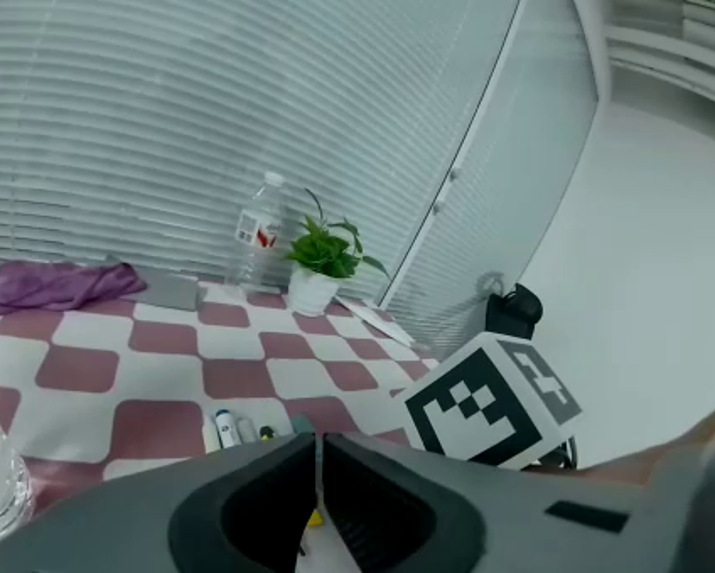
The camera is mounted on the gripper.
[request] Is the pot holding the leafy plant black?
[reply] No, the pot is white.
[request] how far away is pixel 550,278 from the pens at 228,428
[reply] 180.1 cm
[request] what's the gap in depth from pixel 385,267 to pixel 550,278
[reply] 63.9 cm
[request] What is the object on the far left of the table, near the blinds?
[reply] It is a crumpled purple cloth.
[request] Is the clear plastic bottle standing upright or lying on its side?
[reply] Standing upright.
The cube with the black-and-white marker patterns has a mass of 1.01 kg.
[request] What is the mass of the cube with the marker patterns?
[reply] The cube with the marker patterns has a mass of 1.01 kg.
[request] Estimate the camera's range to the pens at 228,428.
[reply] 18.9 cm
